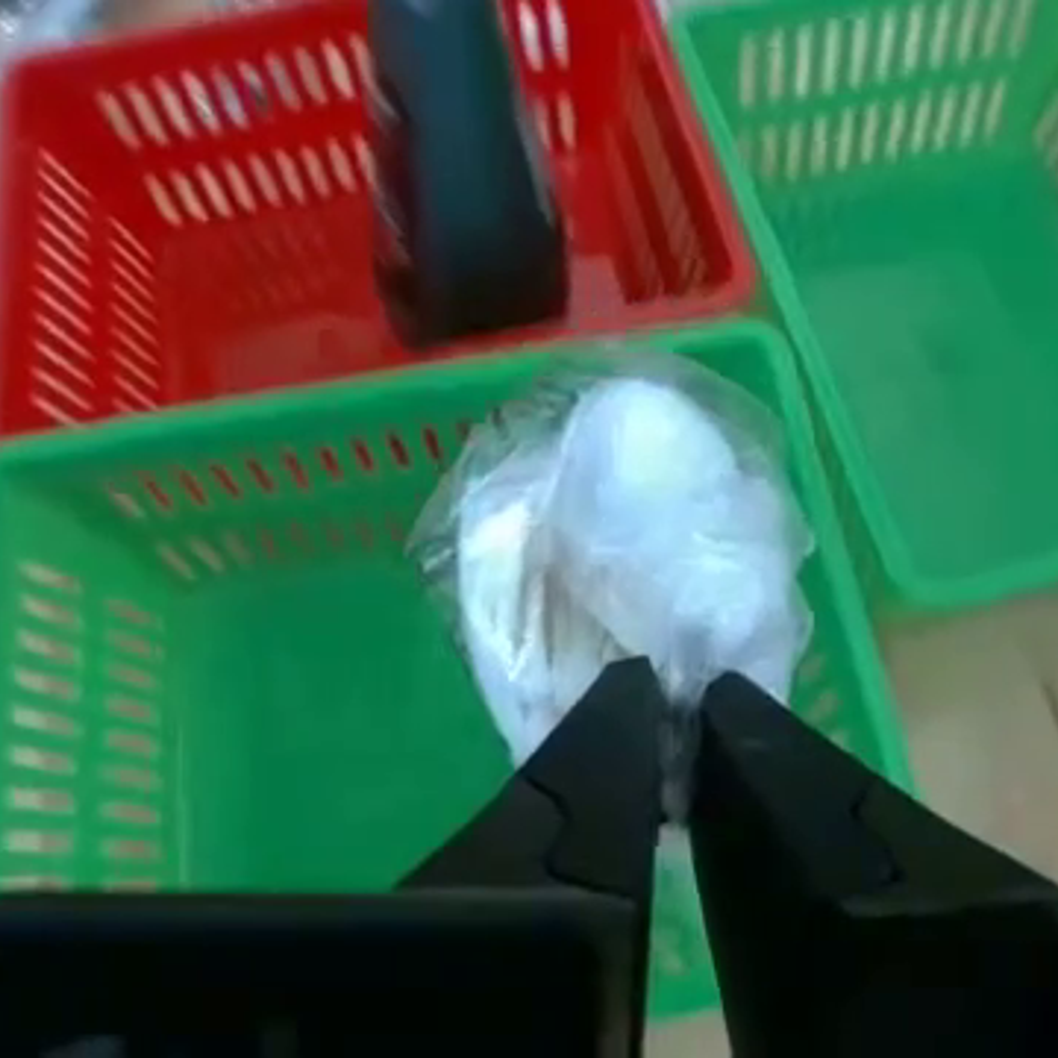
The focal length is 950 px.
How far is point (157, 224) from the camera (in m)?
0.260
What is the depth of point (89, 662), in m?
0.189
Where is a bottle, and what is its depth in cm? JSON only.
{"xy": [471, 230], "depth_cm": 18.3}
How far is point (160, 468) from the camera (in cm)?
18.4
